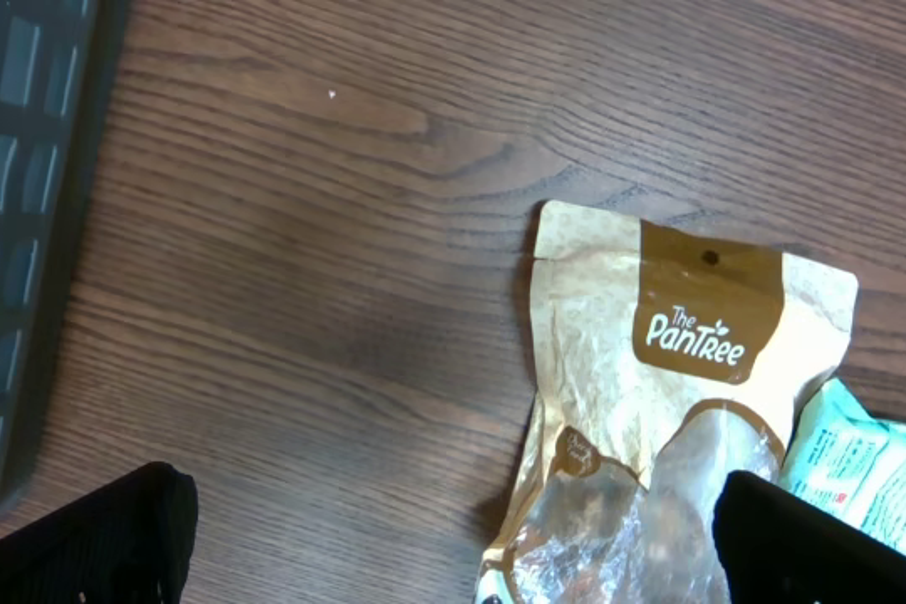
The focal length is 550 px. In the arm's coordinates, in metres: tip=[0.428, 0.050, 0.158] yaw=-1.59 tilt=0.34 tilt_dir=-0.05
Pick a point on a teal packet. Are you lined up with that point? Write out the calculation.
Teal packet: pixel (885, 472)
Spot straight below the gripper: (442, 334)
Offset right in the image ≈ 0.197 m
Offset up in the image ≈ -0.055 m
Image right, in the arm's axes = (cos(yaw), sin(yaw)) = (cos(-1.59), sin(-1.59)) = (-0.019, -1.000)
Image up, in the arm's axes = (-sin(yaw), cos(yaw)) = (1.000, -0.019)
Move = offset right × image right + offset up × image up = 0.197 × (-0.019, -1.000) + (-0.055) × (1.000, -0.019) = (-0.059, -0.196) m
Target = tip + move = (0.428, 0.050) + (-0.059, -0.196) = (0.369, -0.146) m
Distance to move = √((-0.059)² + (-0.196)²) = 0.205 m
Lined up (within 0.02 m)? 0.205 ≥ 0.02, so no
